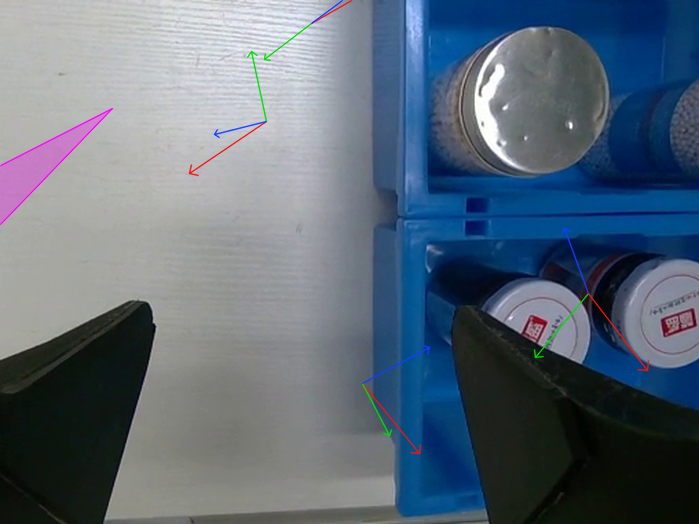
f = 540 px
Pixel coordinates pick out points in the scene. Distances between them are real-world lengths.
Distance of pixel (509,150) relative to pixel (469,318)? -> 102mm
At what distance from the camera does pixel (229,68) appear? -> 331mm
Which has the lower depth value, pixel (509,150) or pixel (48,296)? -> pixel (509,150)
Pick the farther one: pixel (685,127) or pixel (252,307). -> pixel (252,307)
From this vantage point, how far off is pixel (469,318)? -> 136mm
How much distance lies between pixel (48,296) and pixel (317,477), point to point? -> 220mm
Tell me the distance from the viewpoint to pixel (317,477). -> 385mm
